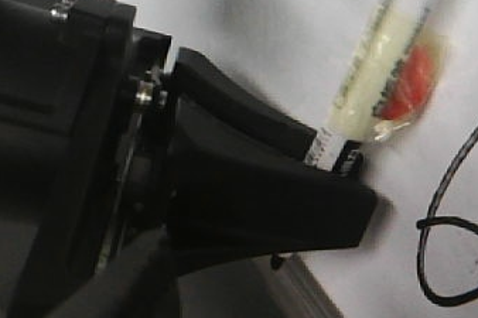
Can you confirm the jaws are lined up with the pen at (400, 24) to within 0.01 m?
Nope.
What depth does the camera see the pen at (400, 24) at, in metres? Round it. Answer in a sentence.
The distance from the camera to the pen at (400, 24) is 0.20 m.
